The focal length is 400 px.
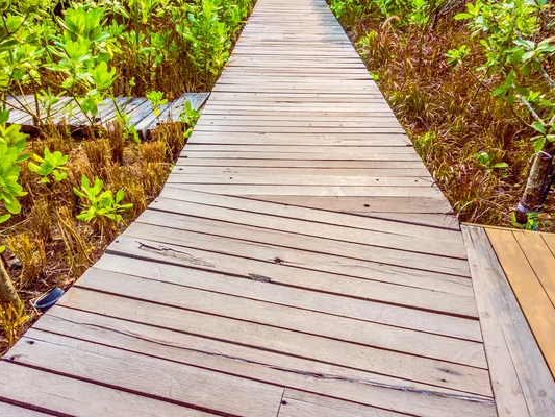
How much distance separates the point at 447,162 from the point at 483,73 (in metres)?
1.51

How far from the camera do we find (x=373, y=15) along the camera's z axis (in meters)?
6.99

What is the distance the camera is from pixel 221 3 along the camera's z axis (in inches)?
220

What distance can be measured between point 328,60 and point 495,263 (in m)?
3.71

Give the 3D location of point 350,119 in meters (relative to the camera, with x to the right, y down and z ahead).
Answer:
(0.61, -0.75, 3.35)

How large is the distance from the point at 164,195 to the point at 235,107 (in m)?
1.55

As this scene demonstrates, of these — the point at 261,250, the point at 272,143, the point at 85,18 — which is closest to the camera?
the point at 261,250

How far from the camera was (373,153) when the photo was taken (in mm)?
2809

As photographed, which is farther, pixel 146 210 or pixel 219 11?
pixel 219 11

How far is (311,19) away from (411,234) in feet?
20.2

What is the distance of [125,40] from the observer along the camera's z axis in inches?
195

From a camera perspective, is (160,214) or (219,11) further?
(219,11)

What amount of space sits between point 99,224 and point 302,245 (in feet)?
4.01

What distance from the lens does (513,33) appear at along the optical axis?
7.84ft

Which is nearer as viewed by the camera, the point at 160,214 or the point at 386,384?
the point at 386,384

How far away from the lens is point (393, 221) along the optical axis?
6.99 ft

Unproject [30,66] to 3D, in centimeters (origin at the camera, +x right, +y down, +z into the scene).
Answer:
(-138, -79, 223)

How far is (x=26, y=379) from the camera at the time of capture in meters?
1.30

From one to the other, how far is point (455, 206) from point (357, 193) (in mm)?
586

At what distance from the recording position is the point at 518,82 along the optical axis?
382cm

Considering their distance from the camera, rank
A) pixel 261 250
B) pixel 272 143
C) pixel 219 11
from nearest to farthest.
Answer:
pixel 261 250
pixel 272 143
pixel 219 11

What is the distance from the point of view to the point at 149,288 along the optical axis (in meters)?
1.67

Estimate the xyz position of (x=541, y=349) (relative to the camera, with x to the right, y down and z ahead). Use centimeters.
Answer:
(94, 50, 142)
